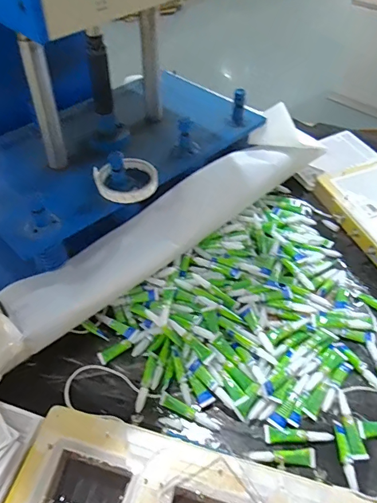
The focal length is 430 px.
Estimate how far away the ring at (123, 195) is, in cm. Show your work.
Endpoints: (93, 181), (159, 181)
Real size ≈ 9.8 cm
Size in pixels = 159 - 93 = 66 px
Distance = focal length * real size / size in pixels = 430 * 9.8 / 66 = 63.8 cm
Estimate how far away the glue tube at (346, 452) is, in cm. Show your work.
Endpoints: (335, 422), (356, 491)
Real size ≈ 8.6 cm
Size in pixels = sqrt((356 - 335)^2 + (491 - 422)^2) = 72 px
Distance = focal length * real size / size in pixels = 430 * 8.6 / 72 = 51.4 cm
